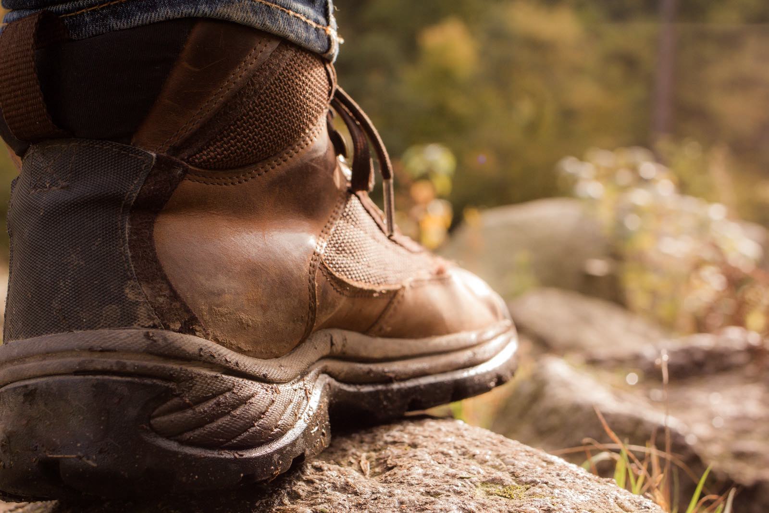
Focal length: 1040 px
is the boot ankle padding at (236, 98) over 5.4 centimetres wide Yes
How far is it from the boot ankle padding at (236, 98) over to the worn leather upper at (291, 234)? 5.5 centimetres
Planning a pinch grasp: is the worn leather upper narrower than the 5 centimetres finger gap? No
